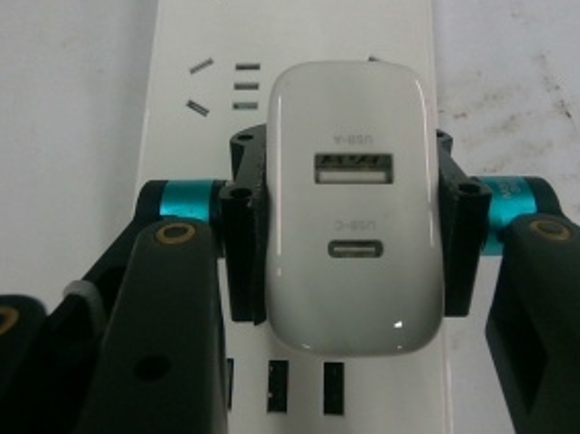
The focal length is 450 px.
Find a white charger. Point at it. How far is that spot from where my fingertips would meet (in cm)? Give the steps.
Where the fingertips would meet: at (336, 213), depth ≈ 11.2 cm
White charger: at (353, 261), depth ≈ 8.4 cm
Ahead = object depth - fingertip depth = 8.4 - 11.2 = -2.8 cm
Right of the fingertips ≈ 0.1 cm
Down from the fingertips ≈ 0.7 cm
Total distance = sqrt(ahead^2 + right^2 + down^2) = sqrt((-2.8)^2 + 0.1^2 + 0.7^2) = 2.9 cm
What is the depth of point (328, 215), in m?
0.086
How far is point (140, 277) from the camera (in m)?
0.065
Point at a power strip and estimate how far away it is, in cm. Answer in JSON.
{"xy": [273, 7], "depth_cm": 13.9}
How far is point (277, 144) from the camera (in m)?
0.092
